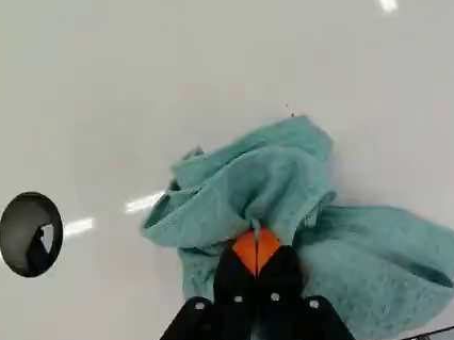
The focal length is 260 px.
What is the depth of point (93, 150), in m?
0.246
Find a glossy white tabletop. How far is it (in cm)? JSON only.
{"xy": [118, 68], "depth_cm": 24.6}
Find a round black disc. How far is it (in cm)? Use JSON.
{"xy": [29, 235], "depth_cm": 25.4}
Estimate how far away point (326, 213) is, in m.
0.179
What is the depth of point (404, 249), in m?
0.166
